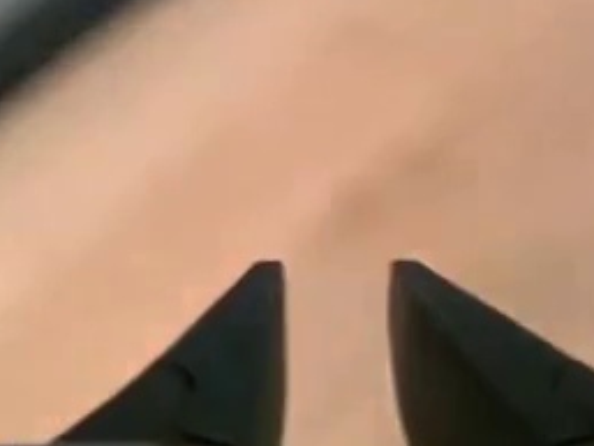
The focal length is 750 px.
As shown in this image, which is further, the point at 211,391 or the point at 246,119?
the point at 246,119

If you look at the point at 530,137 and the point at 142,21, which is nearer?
the point at 530,137

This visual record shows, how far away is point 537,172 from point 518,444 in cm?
18.4

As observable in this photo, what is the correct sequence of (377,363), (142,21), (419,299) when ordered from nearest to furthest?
(419,299)
(377,363)
(142,21)

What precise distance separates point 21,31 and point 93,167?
0.192 feet

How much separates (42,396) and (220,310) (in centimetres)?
15.4

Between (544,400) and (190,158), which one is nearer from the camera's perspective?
(544,400)

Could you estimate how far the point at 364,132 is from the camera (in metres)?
0.249

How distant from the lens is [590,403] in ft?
0.223

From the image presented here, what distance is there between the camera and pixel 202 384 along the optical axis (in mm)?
70

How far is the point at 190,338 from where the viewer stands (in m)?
0.080

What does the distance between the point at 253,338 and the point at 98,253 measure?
16.9 cm

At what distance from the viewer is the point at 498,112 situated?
248mm

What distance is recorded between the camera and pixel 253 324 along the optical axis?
0.084 metres

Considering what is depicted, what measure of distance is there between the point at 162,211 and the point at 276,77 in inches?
2.47

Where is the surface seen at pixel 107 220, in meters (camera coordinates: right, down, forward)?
(-0.062, -0.001, 0.244)

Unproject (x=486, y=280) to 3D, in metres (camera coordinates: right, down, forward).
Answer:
(0.055, 0.017, 0.225)

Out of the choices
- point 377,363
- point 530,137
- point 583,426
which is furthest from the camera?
point 530,137

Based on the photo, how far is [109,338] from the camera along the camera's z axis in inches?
8.94

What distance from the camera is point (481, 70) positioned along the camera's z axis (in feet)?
0.837

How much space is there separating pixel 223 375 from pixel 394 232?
6.54 inches

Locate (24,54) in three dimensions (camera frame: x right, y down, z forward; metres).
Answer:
(-0.098, -0.060, 0.259)

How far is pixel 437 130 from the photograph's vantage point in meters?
0.247
